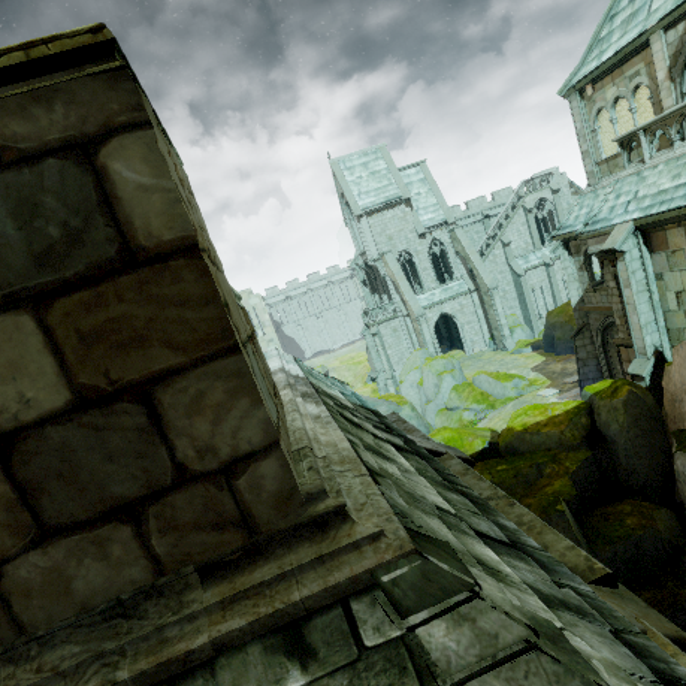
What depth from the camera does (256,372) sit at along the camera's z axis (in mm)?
2173

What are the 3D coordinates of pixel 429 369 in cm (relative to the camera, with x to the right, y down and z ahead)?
(668, 220, 3609)

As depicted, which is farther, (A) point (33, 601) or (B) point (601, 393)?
(B) point (601, 393)

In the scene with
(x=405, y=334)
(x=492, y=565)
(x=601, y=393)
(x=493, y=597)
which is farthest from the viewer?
(x=405, y=334)

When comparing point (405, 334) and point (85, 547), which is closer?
point (85, 547)

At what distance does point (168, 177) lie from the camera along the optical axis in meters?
1.78

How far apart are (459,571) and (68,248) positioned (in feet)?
5.93

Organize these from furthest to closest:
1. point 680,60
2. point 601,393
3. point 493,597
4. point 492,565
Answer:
point 680,60, point 601,393, point 492,565, point 493,597

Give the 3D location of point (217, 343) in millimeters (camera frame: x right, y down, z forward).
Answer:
(-461, 10, 1807)

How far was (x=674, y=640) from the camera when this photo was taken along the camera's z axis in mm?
2715

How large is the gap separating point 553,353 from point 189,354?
3809 centimetres

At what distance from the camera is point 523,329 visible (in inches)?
1672

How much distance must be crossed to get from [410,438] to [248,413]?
5.11 meters

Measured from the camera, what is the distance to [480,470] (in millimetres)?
12602

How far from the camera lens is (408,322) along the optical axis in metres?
44.3

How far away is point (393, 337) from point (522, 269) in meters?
14.0

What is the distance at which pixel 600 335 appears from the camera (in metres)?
22.1

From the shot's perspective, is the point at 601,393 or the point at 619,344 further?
the point at 619,344

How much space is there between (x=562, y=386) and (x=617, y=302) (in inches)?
471

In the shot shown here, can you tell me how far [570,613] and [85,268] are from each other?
105 inches

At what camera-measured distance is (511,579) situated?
2.34 m

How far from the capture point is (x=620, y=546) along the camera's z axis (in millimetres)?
9944

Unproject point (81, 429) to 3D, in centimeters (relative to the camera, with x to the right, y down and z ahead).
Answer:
(-94, 32, 175)
